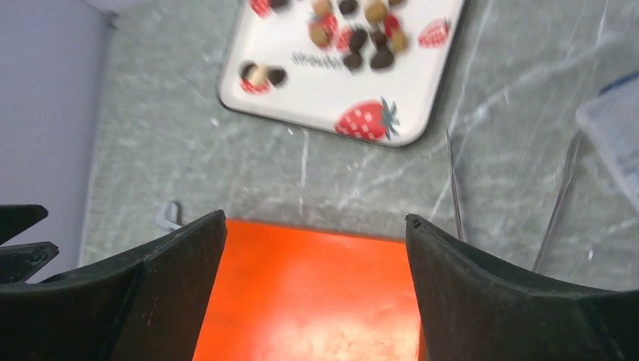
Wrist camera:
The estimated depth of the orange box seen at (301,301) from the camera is 37.6 centimetres.
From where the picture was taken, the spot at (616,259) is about 32.0 centimetres away.
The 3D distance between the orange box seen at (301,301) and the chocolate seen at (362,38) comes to 35.3 centimetres.
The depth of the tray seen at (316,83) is 47.9 centimetres.
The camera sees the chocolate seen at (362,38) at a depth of 45.0 centimetres.
